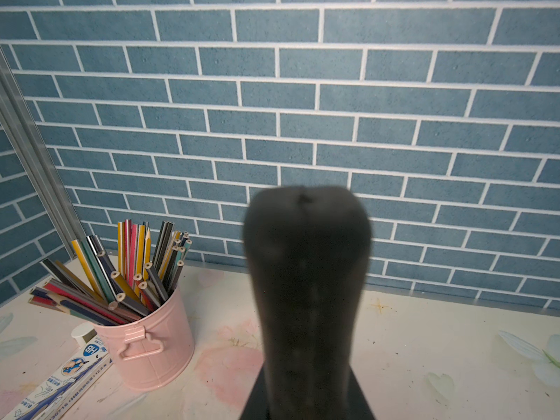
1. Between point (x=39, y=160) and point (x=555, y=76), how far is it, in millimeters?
891 mm.
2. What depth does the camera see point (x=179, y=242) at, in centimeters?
28.9 cm.
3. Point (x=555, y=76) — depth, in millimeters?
284 mm.
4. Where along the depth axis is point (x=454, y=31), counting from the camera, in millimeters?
295 mm.
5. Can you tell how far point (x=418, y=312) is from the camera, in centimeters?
40.1 cm.
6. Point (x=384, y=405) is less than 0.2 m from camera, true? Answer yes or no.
No.
